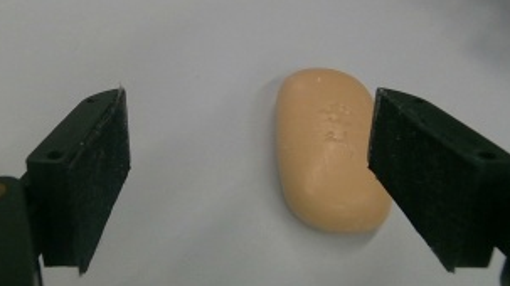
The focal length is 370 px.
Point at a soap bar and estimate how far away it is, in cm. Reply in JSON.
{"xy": [337, 197], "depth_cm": 16.4}
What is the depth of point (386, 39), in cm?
25.3
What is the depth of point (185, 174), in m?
0.19
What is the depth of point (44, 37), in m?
0.24
